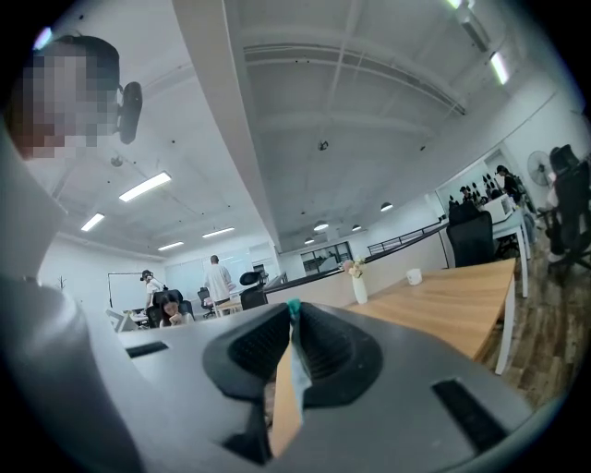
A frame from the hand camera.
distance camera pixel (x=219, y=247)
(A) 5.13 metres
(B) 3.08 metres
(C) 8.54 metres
(A) 5.13 metres
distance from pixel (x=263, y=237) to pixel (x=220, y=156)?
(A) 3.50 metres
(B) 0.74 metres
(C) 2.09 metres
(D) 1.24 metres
(A) 3.50 metres
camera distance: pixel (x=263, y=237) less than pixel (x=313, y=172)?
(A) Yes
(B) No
(B) No
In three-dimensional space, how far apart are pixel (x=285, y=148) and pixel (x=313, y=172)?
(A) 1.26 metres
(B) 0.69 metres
(A) 1.26 metres
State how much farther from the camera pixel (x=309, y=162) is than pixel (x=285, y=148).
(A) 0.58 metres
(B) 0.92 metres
(A) 0.58 metres
